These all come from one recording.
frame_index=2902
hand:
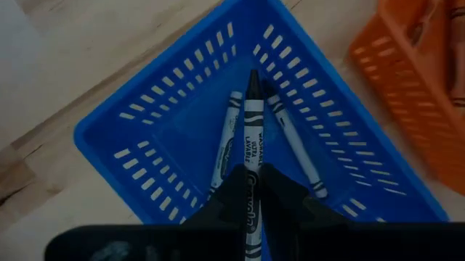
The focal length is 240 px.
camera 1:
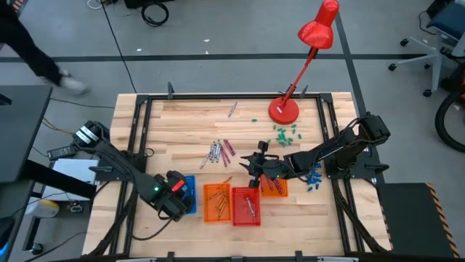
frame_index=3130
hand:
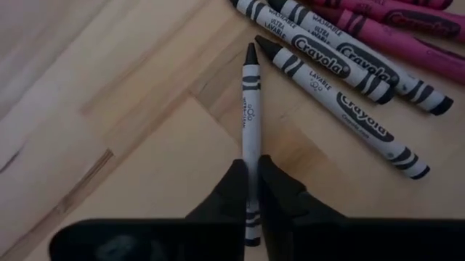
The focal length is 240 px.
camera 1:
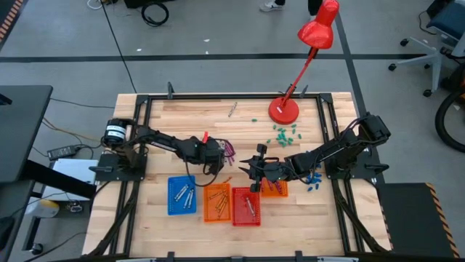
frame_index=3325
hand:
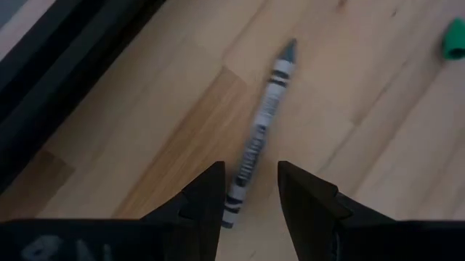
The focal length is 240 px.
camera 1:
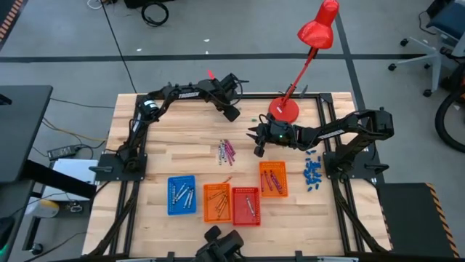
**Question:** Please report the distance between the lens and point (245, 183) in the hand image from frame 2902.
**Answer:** Judging by eye, point (245, 183) in the hand image from frame 2902 is 8.1 cm from the camera.

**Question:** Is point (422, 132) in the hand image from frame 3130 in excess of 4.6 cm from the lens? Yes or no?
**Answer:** yes

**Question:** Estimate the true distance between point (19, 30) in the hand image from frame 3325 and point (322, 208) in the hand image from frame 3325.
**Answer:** The distance separating point (19, 30) in the hand image from frame 3325 and point (322, 208) in the hand image from frame 3325 is roughly 10.8 cm.

